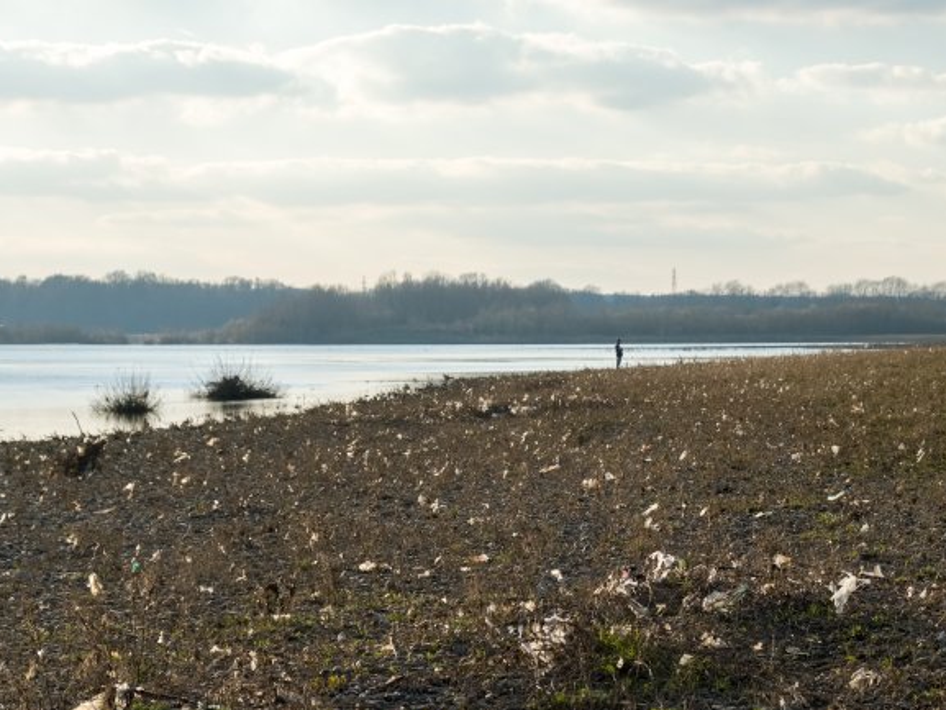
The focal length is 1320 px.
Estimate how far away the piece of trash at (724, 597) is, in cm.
1132.0
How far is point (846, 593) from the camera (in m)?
10.812
